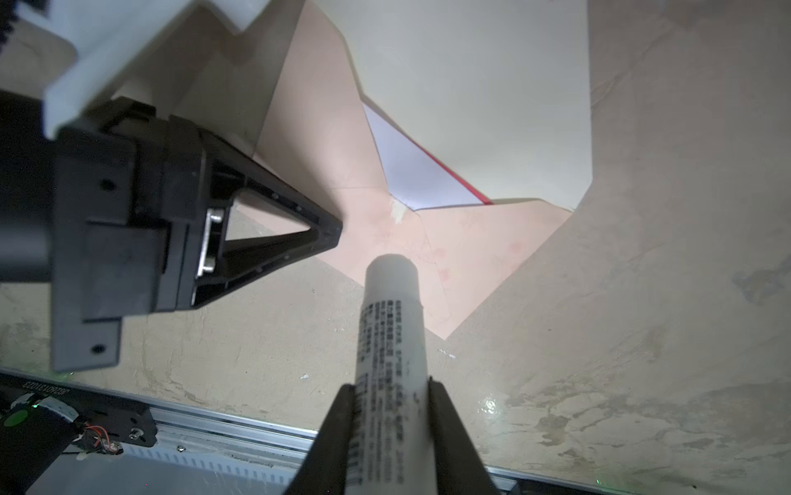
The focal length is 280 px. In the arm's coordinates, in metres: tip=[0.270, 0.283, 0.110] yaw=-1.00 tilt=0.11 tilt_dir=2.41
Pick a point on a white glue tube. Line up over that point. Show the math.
White glue tube: at (391, 444)
Going straight down, the gripper lands at: (403, 258)
Error right in the picture ≈ 0.003 m
Error up in the picture ≈ 0.018 m (measured in the arm's xy plane; from this camera angle, the point appears below the landing spot)
Picture right, in the arm's axes = (cos(yaw), sin(yaw)) = (cos(-1.00), sin(-1.00)) = (0.540, -0.841)
Picture up, in the arm's axes = (-sin(yaw), cos(yaw)) = (0.841, 0.540)
Move = error right × picture right + error up × picture up = 0.003 × (0.540, -0.841) + 0.018 × (0.841, 0.540) = (0.017, 0.007) m
New position = tip + move = (0.270, 0.283) + (0.017, 0.007) = (0.287, 0.290) m
Distance to move = √(0.017² + 0.007²) = 0.018 m
Lined up to begin with (within 0.02 m)? 0.018 < 0.02, so yes
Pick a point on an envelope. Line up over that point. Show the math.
Envelope: at (465, 246)
Going straight down, the gripper lands at: (403, 258)
Error right in the picture ≈ 0.037 m
Error up in the picture ≈ 0.010 m
Picture right, in the arm's axes = (cos(yaw), sin(yaw)) = (cos(-1.00), sin(-1.00)) = (0.540, -0.841)
Picture up, in the arm's axes = (-sin(yaw), cos(yaw)) = (0.841, 0.540)
Move = error right × picture right + error up × picture up = 0.037 × (0.540, -0.841) + 0.010 × (0.841, 0.540) = (0.028, -0.026) m
New position = tip + move = (0.270, 0.283) + (0.028, -0.026) = (0.298, 0.257) m
Distance to move = √(0.028² + (-0.026)²) = 0.038 m
Lined up to begin with (within 0.02 m)? 0.038 ≥ 0.02, so no
